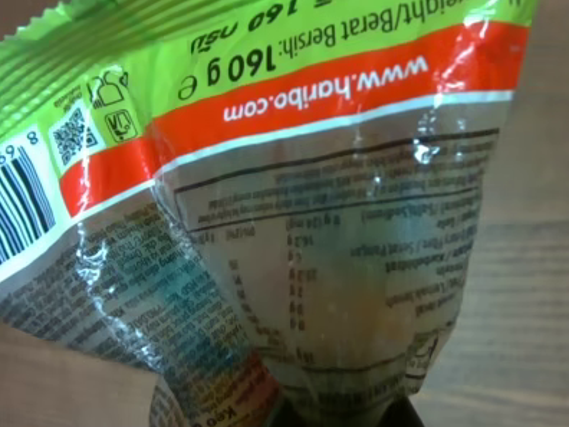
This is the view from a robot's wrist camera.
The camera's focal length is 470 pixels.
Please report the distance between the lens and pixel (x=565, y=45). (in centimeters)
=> Looks like 34.1 cm.
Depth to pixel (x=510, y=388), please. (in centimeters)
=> The depth is 27.9 cm.
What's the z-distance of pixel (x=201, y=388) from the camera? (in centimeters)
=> That's 12.1 cm.
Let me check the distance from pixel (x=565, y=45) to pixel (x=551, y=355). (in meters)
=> Roughly 0.239 m.
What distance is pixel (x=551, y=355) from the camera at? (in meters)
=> It's roughly 0.281 m from the lens.
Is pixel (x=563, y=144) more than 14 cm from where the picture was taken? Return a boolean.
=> true
